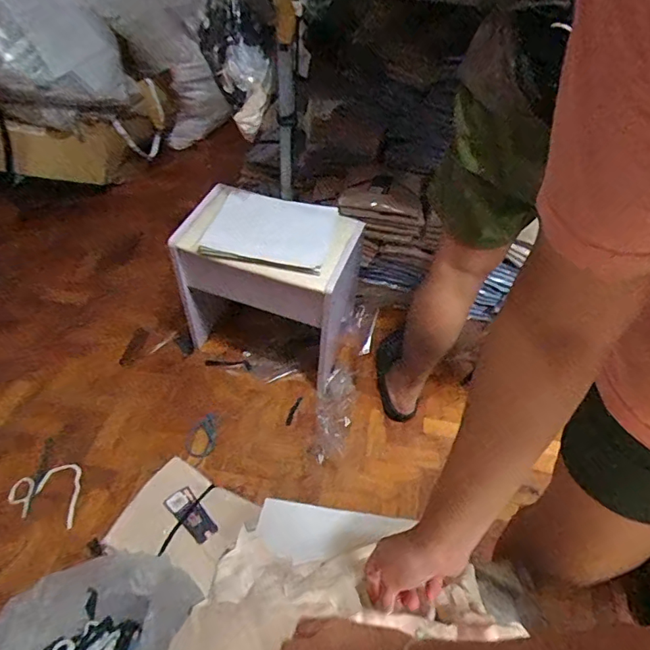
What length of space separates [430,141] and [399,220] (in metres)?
0.28

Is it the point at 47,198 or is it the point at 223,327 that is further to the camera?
the point at 47,198

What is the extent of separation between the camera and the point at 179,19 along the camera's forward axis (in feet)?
4.68

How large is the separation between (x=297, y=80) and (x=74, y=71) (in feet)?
2.63

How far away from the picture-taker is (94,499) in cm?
108.2

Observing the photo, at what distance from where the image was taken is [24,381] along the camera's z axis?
1248 millimetres

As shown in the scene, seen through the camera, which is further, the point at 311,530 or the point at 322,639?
the point at 311,530

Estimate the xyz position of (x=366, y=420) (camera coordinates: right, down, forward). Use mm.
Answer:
(106, 243, 1251)

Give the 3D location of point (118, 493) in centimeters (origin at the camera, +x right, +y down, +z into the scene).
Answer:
(-46.0, 37.6, 109.6)

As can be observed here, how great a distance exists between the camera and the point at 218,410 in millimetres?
1258

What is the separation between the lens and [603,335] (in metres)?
0.32

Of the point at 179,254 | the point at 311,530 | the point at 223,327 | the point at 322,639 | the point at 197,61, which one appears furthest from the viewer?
the point at 197,61

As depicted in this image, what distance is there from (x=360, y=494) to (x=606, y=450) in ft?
2.35

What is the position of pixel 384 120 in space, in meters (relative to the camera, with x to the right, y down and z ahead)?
(0.165, -0.565, 1.361)

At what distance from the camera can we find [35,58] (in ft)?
4.38

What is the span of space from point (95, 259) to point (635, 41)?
157.5cm

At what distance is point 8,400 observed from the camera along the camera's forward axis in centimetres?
119.7

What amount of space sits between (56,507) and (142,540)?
10.49 inches

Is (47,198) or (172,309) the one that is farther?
(47,198)

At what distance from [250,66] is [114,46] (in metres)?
0.75

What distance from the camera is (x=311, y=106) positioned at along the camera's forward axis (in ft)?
3.78

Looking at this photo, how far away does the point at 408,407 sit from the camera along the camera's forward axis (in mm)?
1230

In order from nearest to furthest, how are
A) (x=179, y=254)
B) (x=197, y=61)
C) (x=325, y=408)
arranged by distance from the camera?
(x=179, y=254), (x=325, y=408), (x=197, y=61)
